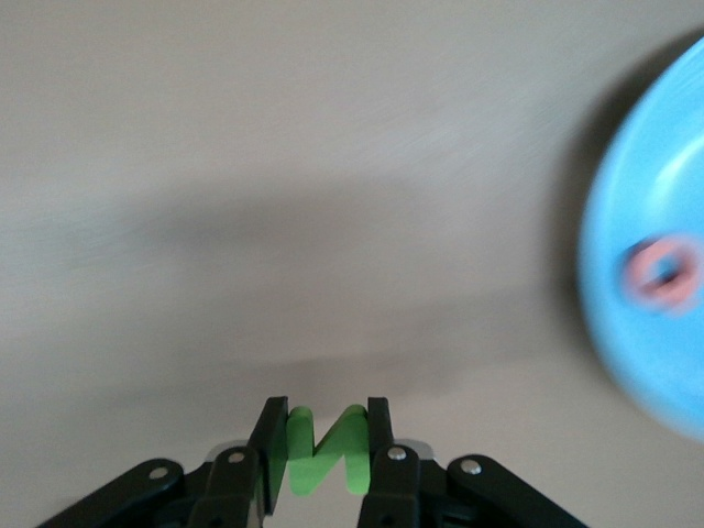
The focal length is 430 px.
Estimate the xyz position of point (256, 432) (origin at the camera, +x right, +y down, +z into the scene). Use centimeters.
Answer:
(-3.0, 5.2, 13.2)

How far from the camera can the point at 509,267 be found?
20.4cm

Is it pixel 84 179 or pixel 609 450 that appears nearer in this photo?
pixel 84 179

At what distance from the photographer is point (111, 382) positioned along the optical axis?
21.6 centimetres

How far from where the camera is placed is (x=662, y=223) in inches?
7.55

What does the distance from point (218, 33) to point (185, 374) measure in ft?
0.53

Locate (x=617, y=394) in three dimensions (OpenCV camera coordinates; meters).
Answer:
(0.135, 0.066, 0.216)

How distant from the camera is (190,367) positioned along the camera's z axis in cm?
21.4

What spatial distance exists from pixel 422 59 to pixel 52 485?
0.943 feet

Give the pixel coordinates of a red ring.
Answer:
[662,272]

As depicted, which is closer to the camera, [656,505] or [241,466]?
[241,466]

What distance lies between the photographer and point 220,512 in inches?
3.45

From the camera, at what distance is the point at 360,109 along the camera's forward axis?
7.55 inches

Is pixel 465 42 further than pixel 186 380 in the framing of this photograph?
No

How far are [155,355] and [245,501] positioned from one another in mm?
144

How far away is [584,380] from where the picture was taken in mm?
215

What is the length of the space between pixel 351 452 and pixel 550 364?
121mm

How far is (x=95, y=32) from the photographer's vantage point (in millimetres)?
186
